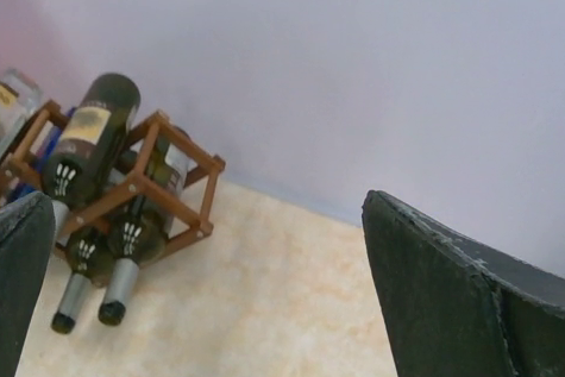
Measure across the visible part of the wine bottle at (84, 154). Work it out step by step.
Actual size: about 6.9 cm
Endpoints: (58, 140), (111, 168)
Size in pixels = sqrt((111 - 58)^2 + (168 - 140)^2) = 60 px
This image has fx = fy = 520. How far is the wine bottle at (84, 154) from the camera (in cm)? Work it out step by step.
Distance = focal length * actual size / size in pixels = 520 * 6.9 / 60 = 59.8 cm
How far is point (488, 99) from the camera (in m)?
0.64
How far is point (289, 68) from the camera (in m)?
0.74
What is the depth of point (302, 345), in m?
0.68
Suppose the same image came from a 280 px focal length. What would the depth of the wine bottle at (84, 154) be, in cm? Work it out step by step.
Distance = focal length * actual size / size in pixels = 280 * 6.9 / 60 = 32.2 cm
